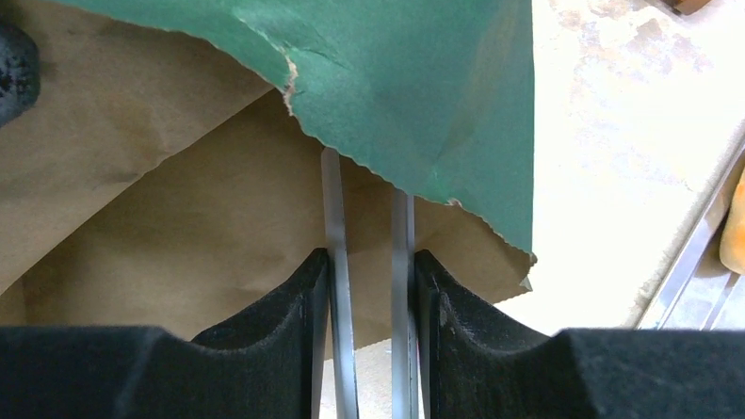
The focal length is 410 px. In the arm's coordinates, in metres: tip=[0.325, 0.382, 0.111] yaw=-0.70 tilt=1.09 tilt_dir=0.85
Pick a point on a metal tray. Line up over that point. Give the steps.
Metal tray: pixel (708, 299)
Where the gripper would land: (372, 254)
Gap right in the image ≈ 0.214 m
Gap up in the image ≈ -0.020 m
Image right, in the arm's axes = (cos(yaw), sin(yaw)) = (cos(-0.70), sin(-0.70)) = (0.765, -0.644)
Image up, in the arm's axes = (-sin(yaw), cos(yaw)) = (0.644, 0.765)
Move = gap right × image right + gap up × image up = 0.214 × (0.765, -0.644) + (-0.020) × (0.644, 0.765) = (0.151, -0.153) m
Goal = tip + move = (0.325, 0.382) + (0.151, -0.153) = (0.476, 0.229) m
Length of the move = √(0.151² + (-0.153)²) = 0.215 m
Lined up already (within 0.02 m)? 0.215 ≥ 0.02, so no
